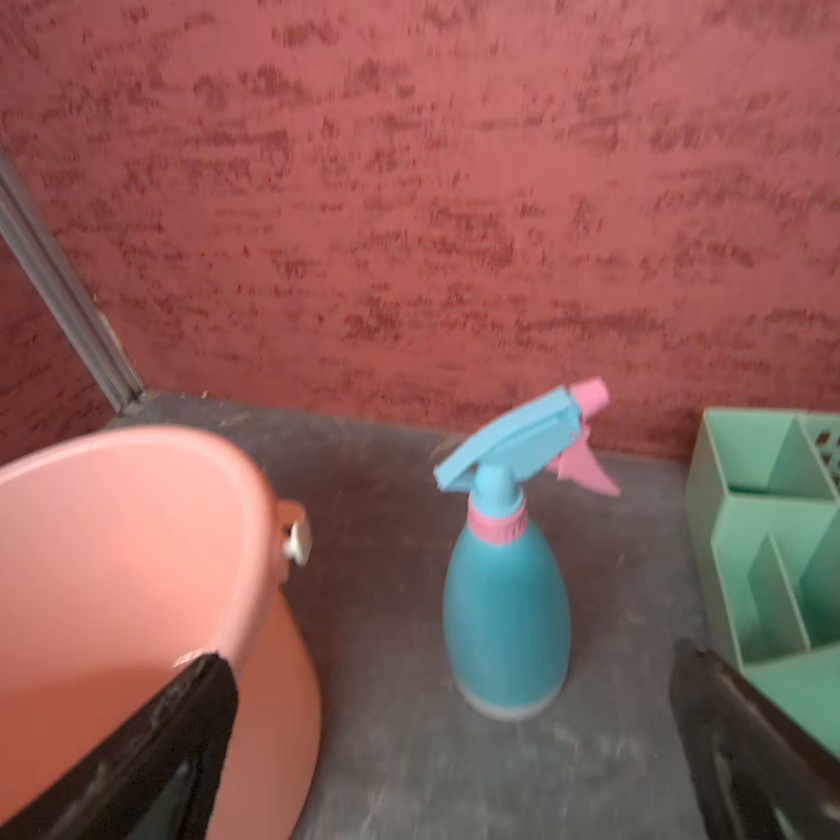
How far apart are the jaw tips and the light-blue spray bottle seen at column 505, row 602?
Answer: ~6.4in
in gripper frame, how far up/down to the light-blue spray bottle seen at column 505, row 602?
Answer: down by 4.2in
